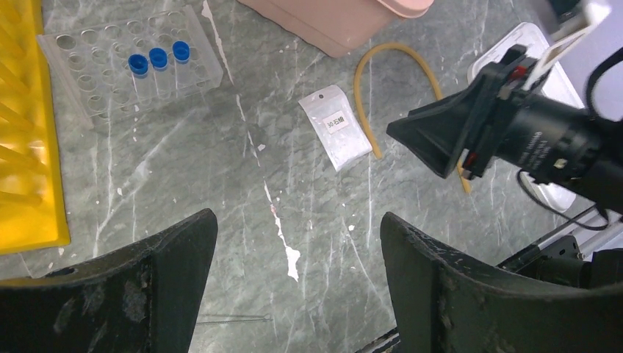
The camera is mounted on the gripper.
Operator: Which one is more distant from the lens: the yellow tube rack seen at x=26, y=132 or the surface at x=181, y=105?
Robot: surface at x=181, y=105
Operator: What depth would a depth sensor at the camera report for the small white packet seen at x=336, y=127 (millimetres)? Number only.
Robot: 385
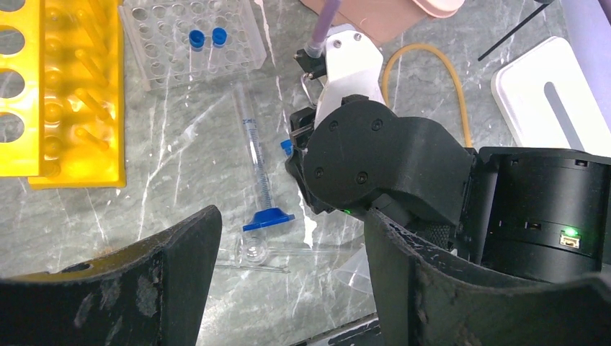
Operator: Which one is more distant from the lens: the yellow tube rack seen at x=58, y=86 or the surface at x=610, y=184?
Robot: yellow tube rack seen at x=58, y=86
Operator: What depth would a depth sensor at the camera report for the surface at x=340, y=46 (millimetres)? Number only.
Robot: 226
